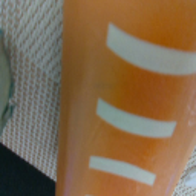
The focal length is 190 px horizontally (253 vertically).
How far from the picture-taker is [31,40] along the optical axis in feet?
0.21

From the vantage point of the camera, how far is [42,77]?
0.229 ft

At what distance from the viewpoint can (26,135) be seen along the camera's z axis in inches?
3.59

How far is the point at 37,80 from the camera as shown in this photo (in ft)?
0.23

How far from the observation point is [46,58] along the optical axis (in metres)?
0.07

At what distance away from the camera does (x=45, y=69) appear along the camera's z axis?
0.07 m

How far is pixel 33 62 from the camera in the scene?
2.64 inches

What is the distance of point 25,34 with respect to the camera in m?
0.06

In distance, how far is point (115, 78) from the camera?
0.06 m
